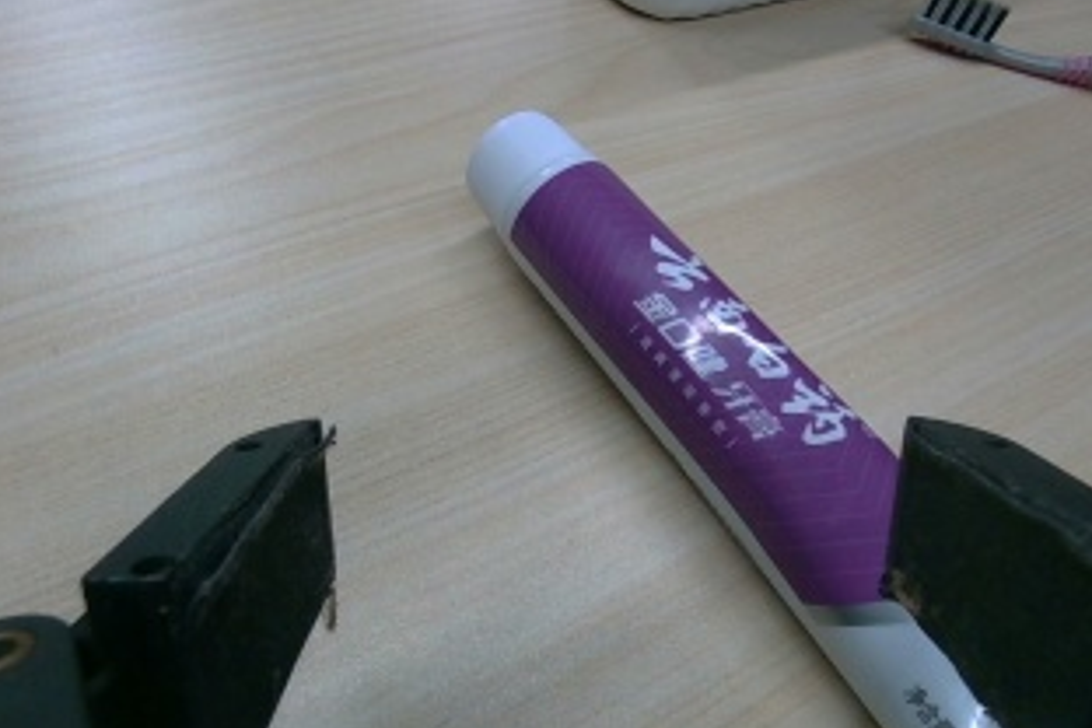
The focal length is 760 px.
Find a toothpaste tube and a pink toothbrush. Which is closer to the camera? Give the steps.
Toothpaste tube: at (792, 467), depth ≈ 13.6 cm
Pink toothbrush: at (957, 22), depth ≈ 27.9 cm
Depths: 13.6 < 27.9
Answer: toothpaste tube
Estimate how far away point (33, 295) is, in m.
0.165
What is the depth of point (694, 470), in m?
0.149
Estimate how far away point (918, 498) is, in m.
0.088
